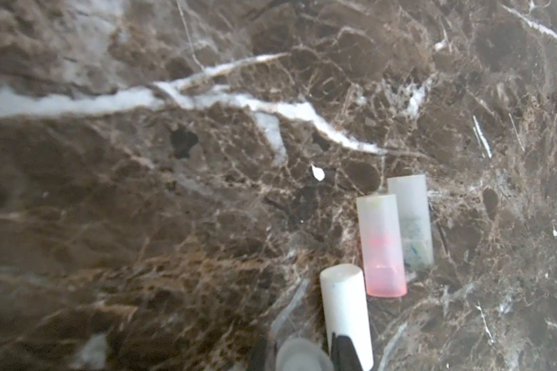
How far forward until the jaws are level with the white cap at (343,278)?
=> 21 mm
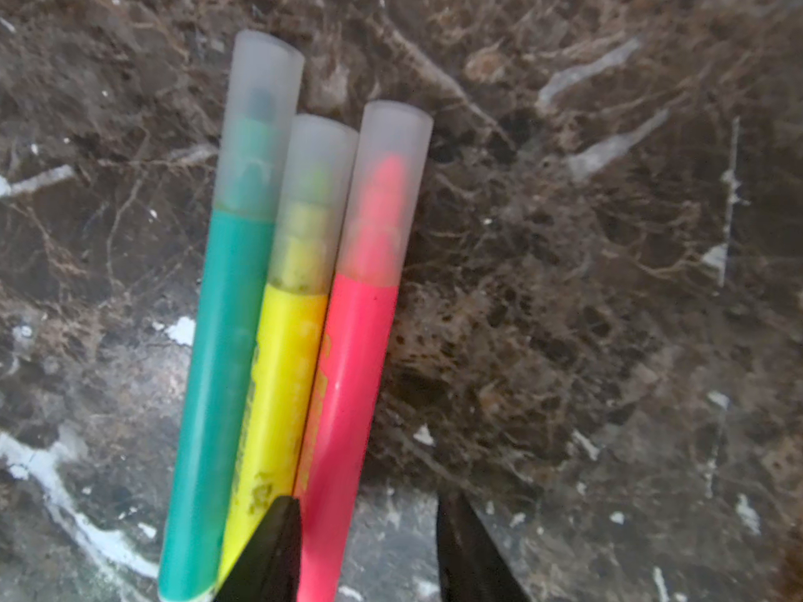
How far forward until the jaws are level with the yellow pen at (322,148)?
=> 29 mm
